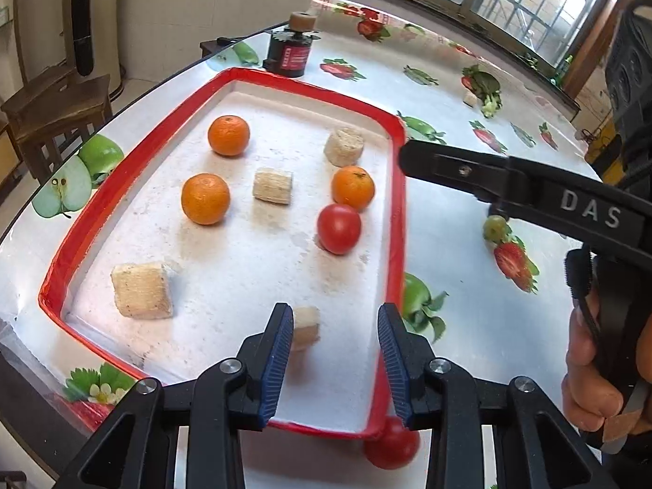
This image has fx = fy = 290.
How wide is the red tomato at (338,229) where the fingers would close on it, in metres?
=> 0.030
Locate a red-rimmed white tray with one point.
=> (398,229)
